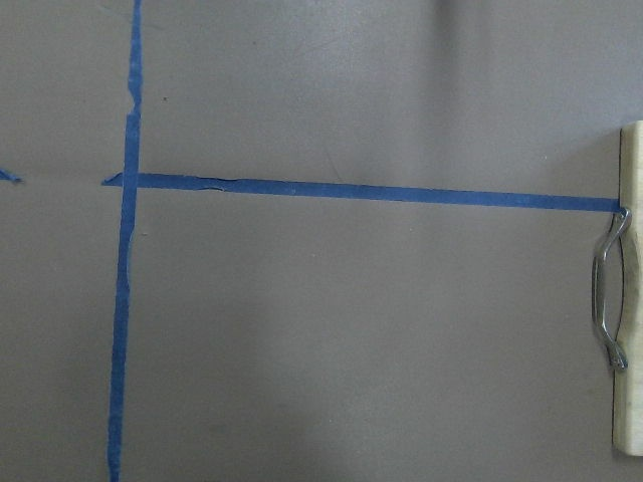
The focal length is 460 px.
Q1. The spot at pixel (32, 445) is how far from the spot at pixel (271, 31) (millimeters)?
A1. Around 331 millimeters, point to point.

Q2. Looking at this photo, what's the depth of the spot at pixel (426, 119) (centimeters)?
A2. 33.5 centimeters, roughly.

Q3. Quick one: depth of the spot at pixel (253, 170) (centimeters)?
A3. 32.7 centimeters from the camera.

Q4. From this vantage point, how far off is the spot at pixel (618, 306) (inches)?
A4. It's 13.5 inches away.

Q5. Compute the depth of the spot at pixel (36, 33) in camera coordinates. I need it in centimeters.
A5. Approximately 31.8 centimeters.

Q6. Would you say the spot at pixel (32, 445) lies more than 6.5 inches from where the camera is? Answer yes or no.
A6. yes

